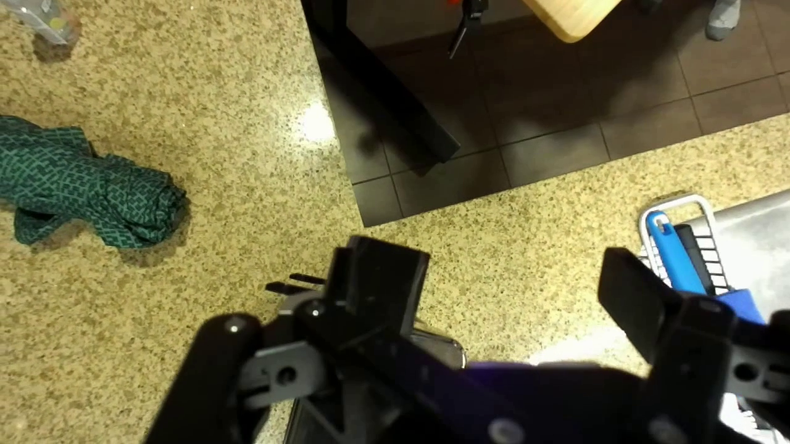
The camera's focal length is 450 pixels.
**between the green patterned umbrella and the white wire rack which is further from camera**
the white wire rack

